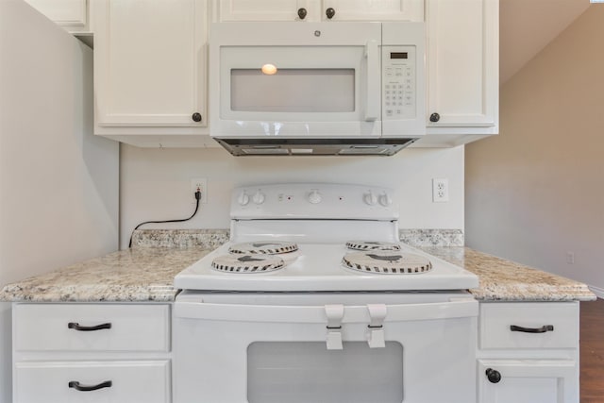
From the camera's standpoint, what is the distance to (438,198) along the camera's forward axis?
4.92 feet

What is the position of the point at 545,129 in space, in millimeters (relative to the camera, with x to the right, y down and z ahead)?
(3004, -883, 3646)

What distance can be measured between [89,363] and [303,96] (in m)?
1.07

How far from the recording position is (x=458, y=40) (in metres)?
1.15

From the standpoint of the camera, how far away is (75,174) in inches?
47.3

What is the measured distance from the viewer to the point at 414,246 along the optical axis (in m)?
1.46

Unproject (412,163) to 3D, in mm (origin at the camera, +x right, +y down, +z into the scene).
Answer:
(563, -192, 1503)

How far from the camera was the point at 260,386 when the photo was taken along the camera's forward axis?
0.85 metres

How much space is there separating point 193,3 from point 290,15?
1.23 ft

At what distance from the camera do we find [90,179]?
1.29 m

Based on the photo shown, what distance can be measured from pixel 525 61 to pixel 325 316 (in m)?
4.81

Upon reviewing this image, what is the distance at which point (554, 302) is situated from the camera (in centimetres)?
85

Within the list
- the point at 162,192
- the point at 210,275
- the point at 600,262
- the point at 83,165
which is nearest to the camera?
the point at 210,275

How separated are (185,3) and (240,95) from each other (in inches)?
17.8

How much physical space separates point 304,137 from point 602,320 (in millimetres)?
3242

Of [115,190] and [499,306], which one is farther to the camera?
[115,190]

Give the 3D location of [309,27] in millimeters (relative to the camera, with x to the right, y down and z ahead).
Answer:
(25, -617, 1053)

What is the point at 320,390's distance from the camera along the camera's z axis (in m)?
0.85

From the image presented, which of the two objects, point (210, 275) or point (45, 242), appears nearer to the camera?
point (210, 275)

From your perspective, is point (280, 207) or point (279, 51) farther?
point (280, 207)

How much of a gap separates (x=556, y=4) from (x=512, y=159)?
1.85 meters

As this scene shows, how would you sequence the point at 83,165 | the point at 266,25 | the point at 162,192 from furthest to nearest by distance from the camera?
the point at 162,192 > the point at 83,165 > the point at 266,25

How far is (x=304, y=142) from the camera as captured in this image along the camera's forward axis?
1.25 metres
